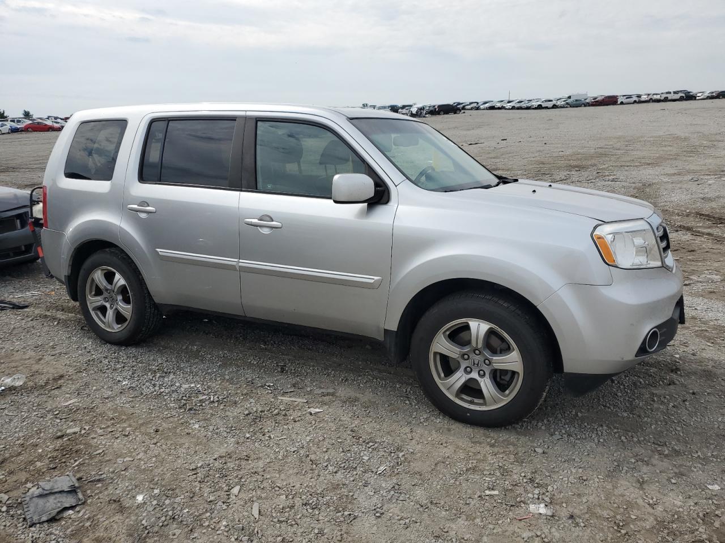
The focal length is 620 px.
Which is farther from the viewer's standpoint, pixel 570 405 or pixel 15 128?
pixel 15 128

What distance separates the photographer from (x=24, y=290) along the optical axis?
691 centimetres

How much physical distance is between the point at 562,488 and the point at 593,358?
2.31 feet

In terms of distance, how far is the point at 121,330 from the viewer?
4980mm

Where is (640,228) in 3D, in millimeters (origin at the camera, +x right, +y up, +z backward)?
(1570, 242, -3482)

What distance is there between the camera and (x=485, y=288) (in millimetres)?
3600

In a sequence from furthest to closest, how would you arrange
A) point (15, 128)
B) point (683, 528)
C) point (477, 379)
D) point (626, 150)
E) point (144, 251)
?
point (15, 128) > point (626, 150) > point (144, 251) > point (477, 379) > point (683, 528)

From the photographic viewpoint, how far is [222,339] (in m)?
5.25

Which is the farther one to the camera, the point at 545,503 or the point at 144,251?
the point at 144,251

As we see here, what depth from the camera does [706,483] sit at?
3.12m

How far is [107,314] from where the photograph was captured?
16.5 ft

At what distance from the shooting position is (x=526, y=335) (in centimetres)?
340

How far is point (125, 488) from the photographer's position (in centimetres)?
315

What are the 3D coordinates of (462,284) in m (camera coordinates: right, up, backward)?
(0.60, -0.08, -3.67)

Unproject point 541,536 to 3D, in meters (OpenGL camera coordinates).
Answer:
(0.80, -1.19, -2.76)

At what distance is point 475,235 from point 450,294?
0.40 m

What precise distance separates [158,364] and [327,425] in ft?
5.47

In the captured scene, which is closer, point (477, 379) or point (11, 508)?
point (11, 508)

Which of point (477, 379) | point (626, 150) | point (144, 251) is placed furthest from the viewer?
point (626, 150)

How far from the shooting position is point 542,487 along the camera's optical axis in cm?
312

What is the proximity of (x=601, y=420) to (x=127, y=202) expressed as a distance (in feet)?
12.1

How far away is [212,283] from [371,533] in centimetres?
227

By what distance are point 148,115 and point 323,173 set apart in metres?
1.69
